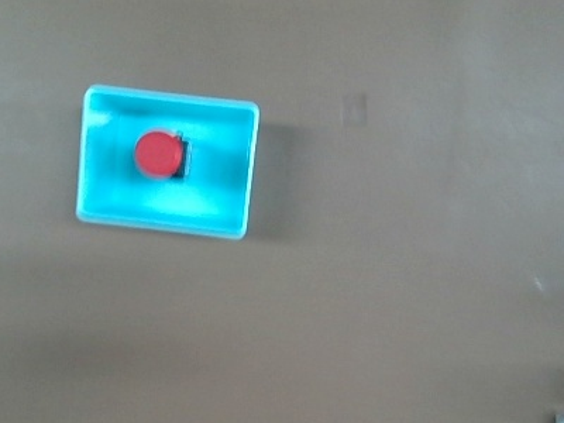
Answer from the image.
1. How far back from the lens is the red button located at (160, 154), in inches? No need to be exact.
17 in.
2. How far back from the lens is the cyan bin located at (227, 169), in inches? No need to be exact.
20 in.
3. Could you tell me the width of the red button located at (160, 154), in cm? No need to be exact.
4 cm.
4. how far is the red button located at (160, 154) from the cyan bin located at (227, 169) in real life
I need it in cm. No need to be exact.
10 cm.
